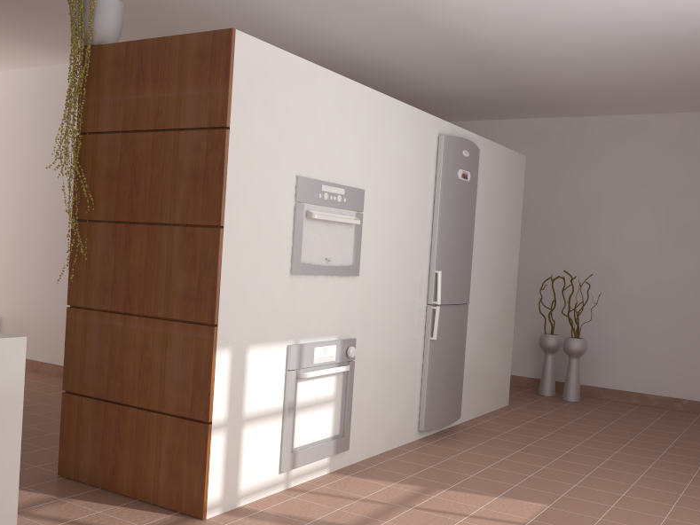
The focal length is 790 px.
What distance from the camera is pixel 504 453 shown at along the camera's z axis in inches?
185

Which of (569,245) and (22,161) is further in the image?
(569,245)

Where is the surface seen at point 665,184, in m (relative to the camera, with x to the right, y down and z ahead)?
(2.68, -0.66, 6.77)

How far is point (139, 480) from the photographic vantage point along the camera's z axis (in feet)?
11.0

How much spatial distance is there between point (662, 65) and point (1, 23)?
4.36 m

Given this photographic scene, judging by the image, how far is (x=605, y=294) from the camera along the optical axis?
7.00m

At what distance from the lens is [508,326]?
6227 millimetres

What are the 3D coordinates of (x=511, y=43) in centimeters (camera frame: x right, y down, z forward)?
(100, -136, 493)

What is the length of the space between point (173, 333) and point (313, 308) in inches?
30.1

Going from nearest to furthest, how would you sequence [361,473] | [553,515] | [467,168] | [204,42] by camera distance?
[204,42]
[553,515]
[361,473]
[467,168]

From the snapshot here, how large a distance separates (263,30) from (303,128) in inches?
63.6

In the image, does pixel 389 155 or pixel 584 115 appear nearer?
pixel 389 155

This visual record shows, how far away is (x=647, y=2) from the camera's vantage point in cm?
406

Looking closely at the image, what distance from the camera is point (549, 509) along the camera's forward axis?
12.0 feet

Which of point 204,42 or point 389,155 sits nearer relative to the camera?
point 204,42

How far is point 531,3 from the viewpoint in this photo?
4.18m

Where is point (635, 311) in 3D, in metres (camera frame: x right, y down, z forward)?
(2.47, 0.43, 6.87)

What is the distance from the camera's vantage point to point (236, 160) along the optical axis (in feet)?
10.6

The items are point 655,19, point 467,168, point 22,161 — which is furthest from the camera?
point 22,161

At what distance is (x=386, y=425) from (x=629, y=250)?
11.2ft

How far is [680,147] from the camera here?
22.1 ft

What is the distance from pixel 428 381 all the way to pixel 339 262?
131 cm

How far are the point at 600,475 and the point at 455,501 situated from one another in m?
1.10
